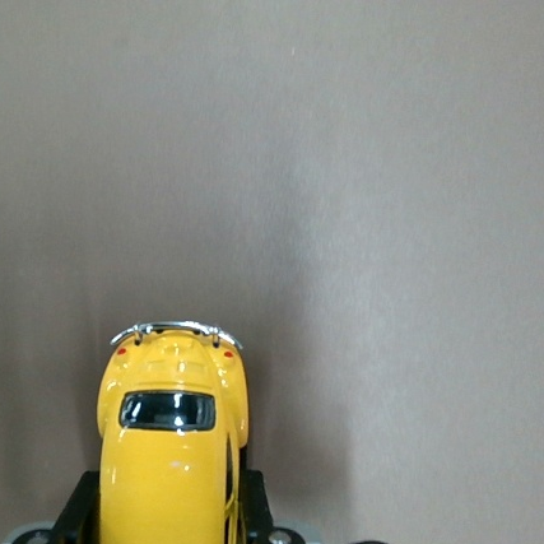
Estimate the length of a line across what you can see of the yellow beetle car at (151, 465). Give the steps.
Physical size ≈ 3.7 cm
Endpoints: (100, 465), (238, 466)
Size in the image = √((238 − 100)² + (466 − 465)²) = 138 px
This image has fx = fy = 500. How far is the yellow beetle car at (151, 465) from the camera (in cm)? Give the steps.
Depth = focal length × physical size / size in the image = 500 × 3.7 / 138 = 13.4 cm
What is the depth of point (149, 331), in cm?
15.2
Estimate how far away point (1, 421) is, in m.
0.159
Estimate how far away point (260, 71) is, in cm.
14.9
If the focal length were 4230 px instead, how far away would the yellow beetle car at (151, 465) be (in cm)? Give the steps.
Depth = focal length × physical size / size in the image = 4230 × 3.7 / 138 = 113.4 cm
